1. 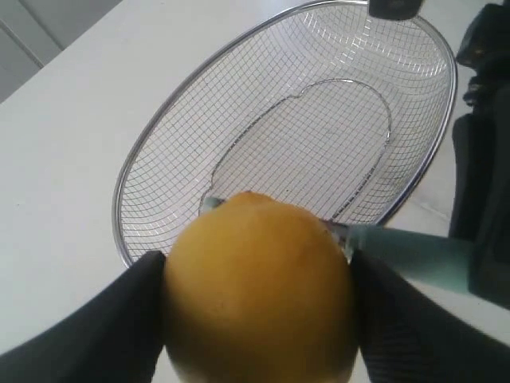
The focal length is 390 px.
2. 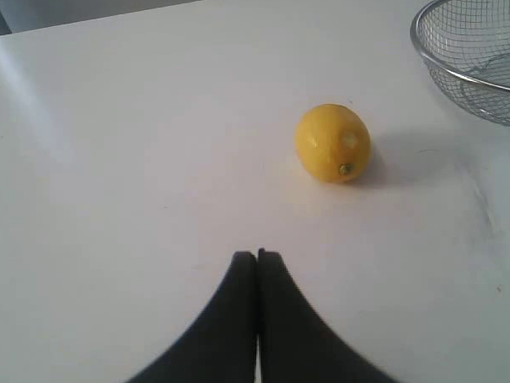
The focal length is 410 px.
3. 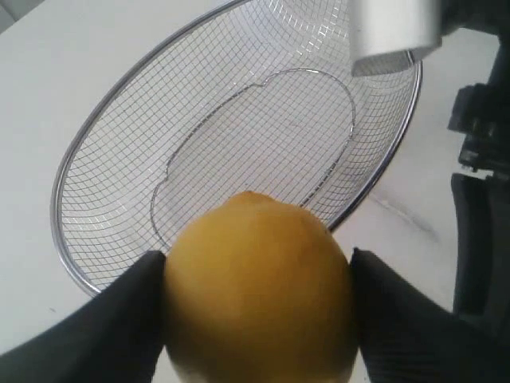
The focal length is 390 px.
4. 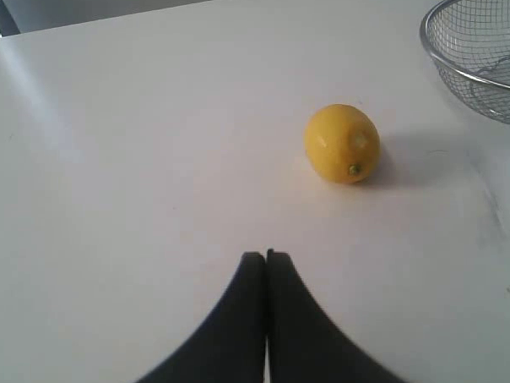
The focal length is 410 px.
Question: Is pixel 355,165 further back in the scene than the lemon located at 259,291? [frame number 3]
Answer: Yes.

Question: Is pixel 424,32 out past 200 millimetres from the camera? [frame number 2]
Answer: Yes.

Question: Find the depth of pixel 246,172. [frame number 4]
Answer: 341 millimetres.

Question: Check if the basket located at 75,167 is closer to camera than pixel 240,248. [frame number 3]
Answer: No.

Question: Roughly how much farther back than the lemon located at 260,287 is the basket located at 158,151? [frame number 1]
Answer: 256 millimetres.

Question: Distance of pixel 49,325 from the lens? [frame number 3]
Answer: 299 millimetres.

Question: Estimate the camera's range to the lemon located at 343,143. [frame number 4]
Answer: 281 millimetres.

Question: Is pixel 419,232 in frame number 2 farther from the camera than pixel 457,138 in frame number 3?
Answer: No.

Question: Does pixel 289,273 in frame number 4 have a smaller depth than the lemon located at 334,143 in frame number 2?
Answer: Yes.

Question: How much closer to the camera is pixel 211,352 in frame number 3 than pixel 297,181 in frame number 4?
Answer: 236 millimetres.

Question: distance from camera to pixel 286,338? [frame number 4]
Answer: 76 millimetres.

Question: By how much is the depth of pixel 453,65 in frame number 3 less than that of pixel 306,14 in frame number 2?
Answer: 196 millimetres.

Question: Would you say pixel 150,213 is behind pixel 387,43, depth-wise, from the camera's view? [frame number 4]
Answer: No.

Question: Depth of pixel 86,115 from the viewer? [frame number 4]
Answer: 440 millimetres.

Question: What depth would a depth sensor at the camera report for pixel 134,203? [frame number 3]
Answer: 330 millimetres.

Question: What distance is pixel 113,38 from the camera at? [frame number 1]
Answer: 518 millimetres.

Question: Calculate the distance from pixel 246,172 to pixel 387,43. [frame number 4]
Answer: 252 millimetres.

